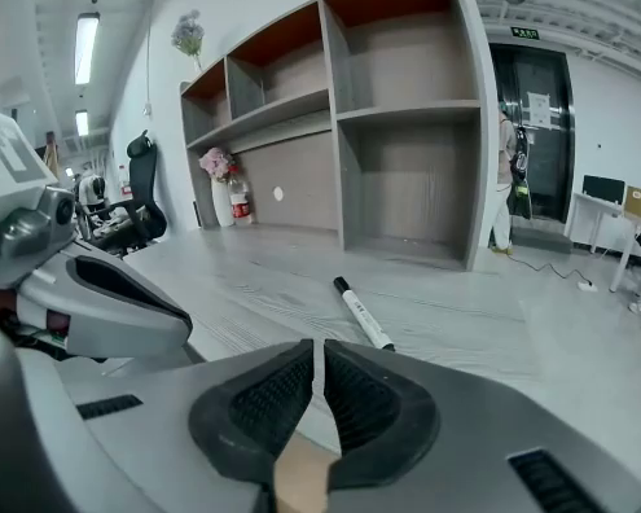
[request] What distance is the marker near (361, 314) from the camera at? No need to be exact.
[reply] 9 in
[request] Figure out whether point (143, 158) or point (193, 105) is nearer the camera.
[reply] point (193, 105)
[request] Which sits closer to the camera, point (216, 323) or point (219, 153), in this frame?
[reply] point (216, 323)
[request] In this photo, does point (383, 315) lie less than 4.5 in from the point the shot was taken from?
[reply] no
[request] Pick the farther one: point (469, 329) or point (491, 209).
[reply] point (491, 209)
[request] How far from the marker near (361, 314) is point (469, 329)? No need to be exact.
[reply] 5 in
